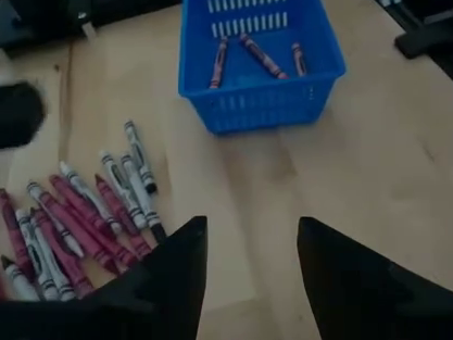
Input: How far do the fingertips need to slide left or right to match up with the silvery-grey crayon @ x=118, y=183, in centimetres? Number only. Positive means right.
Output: -9.1
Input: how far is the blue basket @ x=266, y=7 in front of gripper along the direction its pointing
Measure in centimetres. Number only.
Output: 27.6
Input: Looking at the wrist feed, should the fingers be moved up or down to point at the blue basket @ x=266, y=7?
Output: up
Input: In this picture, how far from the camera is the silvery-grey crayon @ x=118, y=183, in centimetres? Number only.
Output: 26.7
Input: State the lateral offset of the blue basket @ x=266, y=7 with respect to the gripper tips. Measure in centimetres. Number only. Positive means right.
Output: +3.0
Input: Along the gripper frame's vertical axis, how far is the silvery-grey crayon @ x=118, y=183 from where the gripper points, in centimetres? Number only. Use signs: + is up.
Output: -4.2
